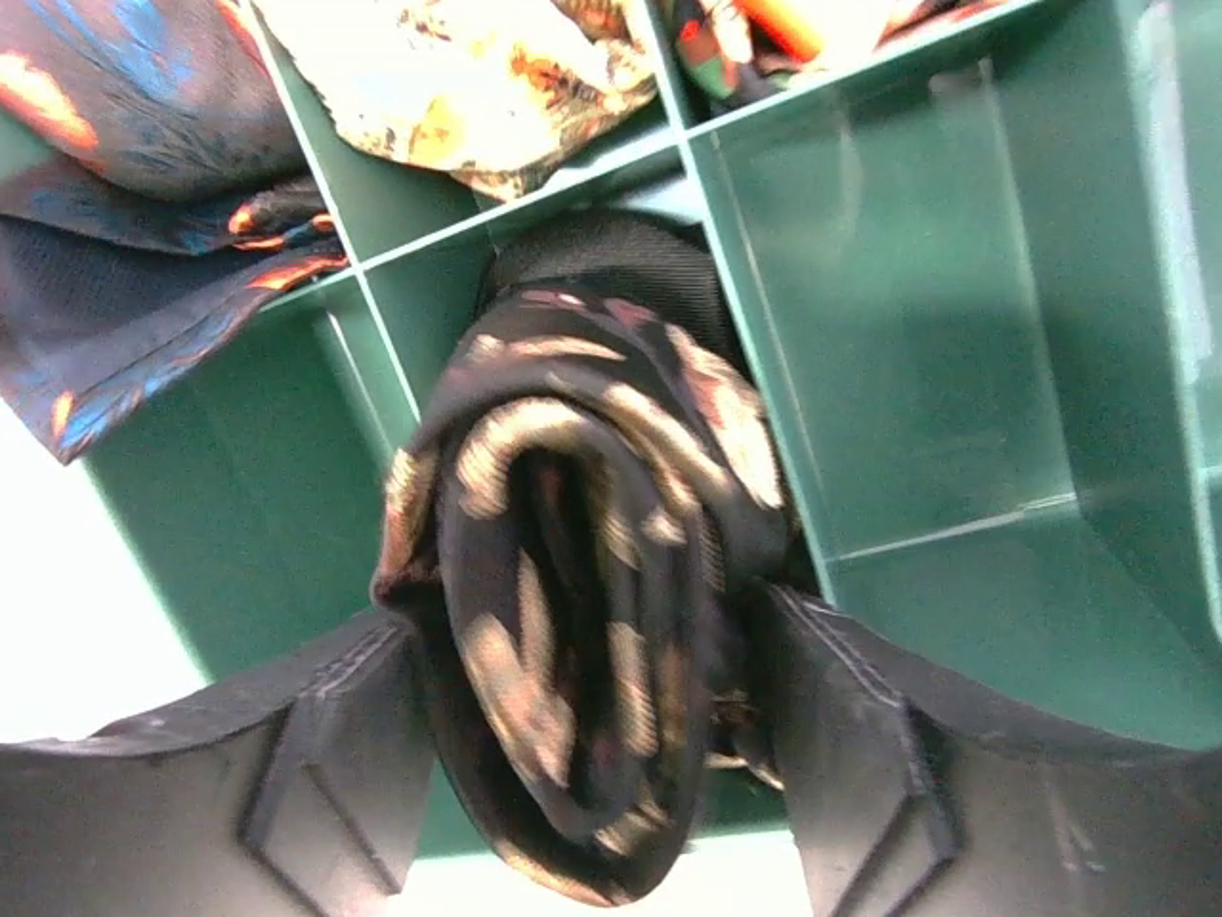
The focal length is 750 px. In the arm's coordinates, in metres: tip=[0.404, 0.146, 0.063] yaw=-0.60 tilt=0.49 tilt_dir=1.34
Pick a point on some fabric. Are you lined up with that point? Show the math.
Fabric: at (587, 497)
Where the gripper would land: (592, 550)
Gap right in the image ≈ 0.005 m
Gap up in the image ≈ 0.028 m
Image right, in the arm's axes = (cos(yaw), sin(yaw)) = (cos(-0.60), sin(-0.60)) = (0.825, -0.565)
Image up, in the arm's axes = (-sin(yaw), cos(yaw)) = (0.565, 0.825)
Move = gap right × image right + gap up × image up = 0.005 × (0.825, -0.565) + 0.028 × (0.565, 0.825) = (0.020, 0.020) m
New position = tip + move = (0.404, 0.146) + (0.020, 0.020) = (0.424, 0.166) m
Distance to move = √(0.020² + 0.020²) = 0.028 m
Lined up (within 0.02 m)? 0.028 ≥ 0.02, so no
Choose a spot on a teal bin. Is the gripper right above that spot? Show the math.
Teal bin: at (965, 230)
Where the gripper would land: (592, 550)
Gap right in the image ≈ 0.073 m
Gap up in the image ≈ 0.057 m
Image right, in the arm's axes = (cos(yaw), sin(yaw)) = (cos(-0.60), sin(-0.60)) = (0.825, -0.565)
Image up, in the arm's axes = (-sin(yaw), cos(yaw)) = (0.565, 0.825)
Move = gap right × image right + gap up × image up = 0.073 × (0.825, -0.565) + 0.057 × (0.565, 0.825) = (0.092, 0.006) m
New position = tip + move = (0.404, 0.146) + (0.092, 0.006) = (0.496, 0.152) m
Distance to move = √(0.092² + 0.006²) = 0.092 m
Lined up (within 0.02 m)? 0.092 ≥ 0.02, so no
